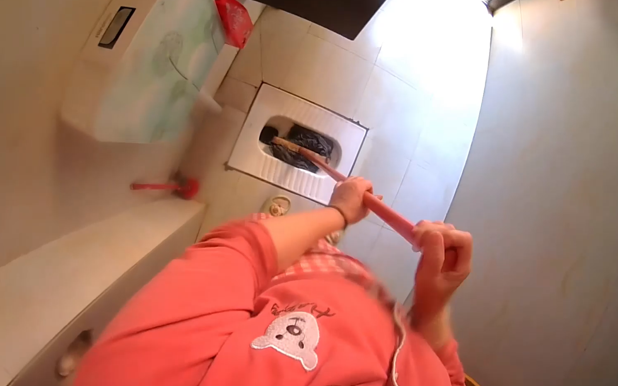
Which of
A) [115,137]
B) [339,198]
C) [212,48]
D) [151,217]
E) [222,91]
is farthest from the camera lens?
[222,91]

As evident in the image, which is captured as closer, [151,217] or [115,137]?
[115,137]

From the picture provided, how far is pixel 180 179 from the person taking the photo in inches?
41.67

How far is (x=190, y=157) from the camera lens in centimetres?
118.0

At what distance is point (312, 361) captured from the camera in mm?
151

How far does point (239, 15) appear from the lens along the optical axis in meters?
0.564

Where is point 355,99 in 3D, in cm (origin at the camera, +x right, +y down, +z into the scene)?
(25.9, -50.8, 131.0)

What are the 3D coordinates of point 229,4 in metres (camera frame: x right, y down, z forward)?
(-0.194, -0.486, 0.502)

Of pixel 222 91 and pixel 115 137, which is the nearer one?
pixel 115 137

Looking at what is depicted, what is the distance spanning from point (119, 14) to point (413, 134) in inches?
56.62

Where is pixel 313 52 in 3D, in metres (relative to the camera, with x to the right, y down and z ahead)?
(0.036, -0.767, 1.246)

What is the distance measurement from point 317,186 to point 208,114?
66.0 cm

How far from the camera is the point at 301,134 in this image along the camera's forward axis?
4.389 feet

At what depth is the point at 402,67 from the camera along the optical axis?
1325 millimetres

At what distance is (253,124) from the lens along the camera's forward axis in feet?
4.016

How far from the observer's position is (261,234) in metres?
0.315

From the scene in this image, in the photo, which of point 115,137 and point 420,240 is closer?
point 420,240

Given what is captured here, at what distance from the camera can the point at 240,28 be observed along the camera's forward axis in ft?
2.021

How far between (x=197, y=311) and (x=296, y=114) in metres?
1.212

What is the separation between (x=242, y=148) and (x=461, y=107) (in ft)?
4.628

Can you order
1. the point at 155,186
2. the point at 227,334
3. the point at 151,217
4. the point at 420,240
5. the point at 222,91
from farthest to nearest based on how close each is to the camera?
the point at 222,91 → the point at 155,186 → the point at 151,217 → the point at 420,240 → the point at 227,334

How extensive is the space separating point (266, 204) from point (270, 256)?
3.232ft

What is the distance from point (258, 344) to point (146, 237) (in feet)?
1.990
